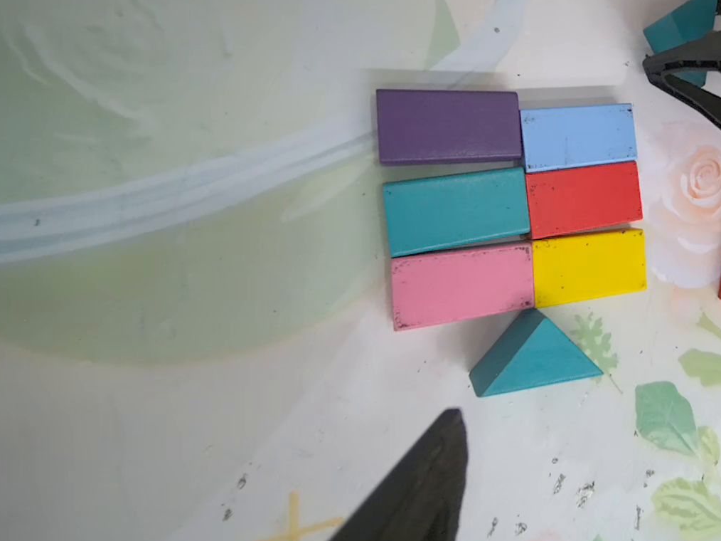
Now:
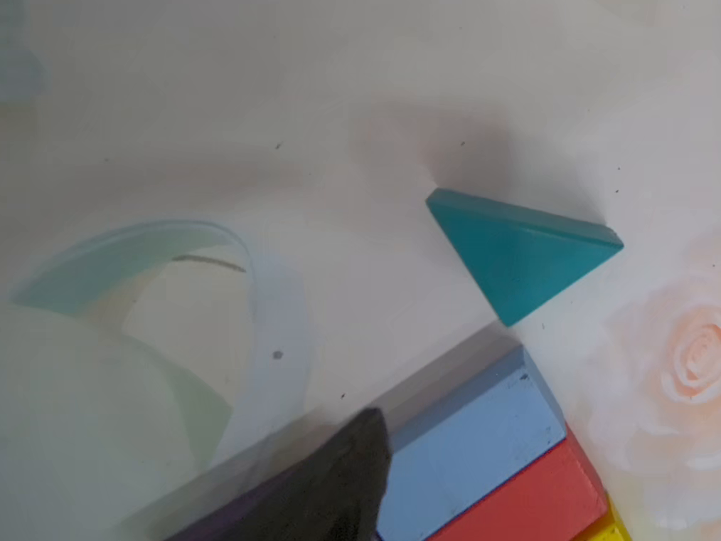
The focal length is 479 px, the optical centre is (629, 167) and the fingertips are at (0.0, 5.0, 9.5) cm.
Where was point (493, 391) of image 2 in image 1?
[609, 107]
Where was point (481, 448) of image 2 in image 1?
[593, 135]
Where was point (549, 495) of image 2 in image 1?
[615, 189]
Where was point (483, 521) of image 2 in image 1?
[578, 180]
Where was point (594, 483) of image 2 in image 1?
[638, 200]
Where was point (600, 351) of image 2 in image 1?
[656, 138]
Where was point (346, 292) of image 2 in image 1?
[546, 20]
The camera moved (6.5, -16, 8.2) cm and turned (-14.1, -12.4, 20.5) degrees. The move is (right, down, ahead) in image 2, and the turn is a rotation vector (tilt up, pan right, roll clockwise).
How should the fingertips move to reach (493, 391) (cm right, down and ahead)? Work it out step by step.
Match in image 1: (609, 107)
Lens distortion: small
Corrected for the turn = (609, 107) rotated by (14.1, 12.4, -20.5) degrees = (670, -25)
Parallax in y = -25 - 391 = -416 px
Pixels from centre = -25 - 167 = -192 px
Depth = (focal length * move down - pixels from centre * move ahead) / parallax = (479 * (-16) - (-192) * 8.2) / (-416) = (-7664 - (-1574.4)) / (-416) = -6089.6 / (-416) = 14.6 cm
Right of the camera ≈ -4.2 cm
Down from the camera ≈ 6.4 cm
Offset = (right, down, depth) - fingertips = (-4.2, 6.4, 14.6) - (0.0, 5.0, 9.5) = (-4.2, 1.4, 5.1) cm
Between the fingers? no
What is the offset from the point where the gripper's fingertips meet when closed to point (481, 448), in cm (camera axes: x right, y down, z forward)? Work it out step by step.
Match in image 1: (593, 135)
Lens distortion: small
Corrected for the turn = (593, 135) rotated by (14.1, 12.4, -20.5) degrees = (665, 11)
Parallax in y = 11 - 448 = -437 px
Pixels from centre = 11 - 167 = -156 px
Depth = (focal length * move down - pixels from centre * move ahead) / parallax = (479 * (-16) - (-156) * 8.2) / (-437) = (-7664 - (-1279.2)) / (-437) = -6384.8 / (-437) = 14.6 cm
Right of the camera ≈ -4.5 cm
Down from the camera ≈ 8.0 cm
Offset = (right, down, depth) - fingertips = (-4.5, 8.0, 14.6) - (0.0, 5.0, 9.5) = (-4.5, 3.0, 5.1) cm
Between the fingers? no
